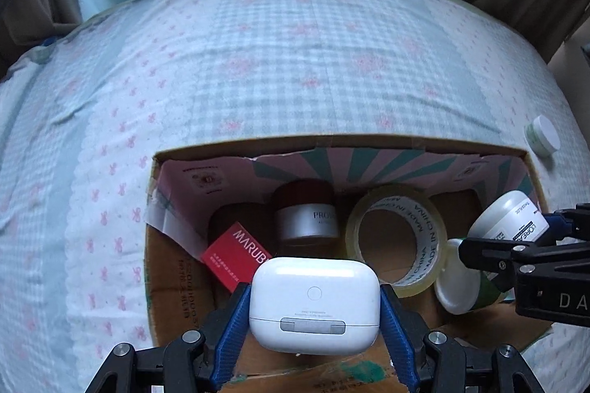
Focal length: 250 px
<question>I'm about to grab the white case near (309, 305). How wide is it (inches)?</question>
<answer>2.2 inches.</answer>
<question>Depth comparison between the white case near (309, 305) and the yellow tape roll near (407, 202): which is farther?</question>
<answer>The yellow tape roll.</answer>
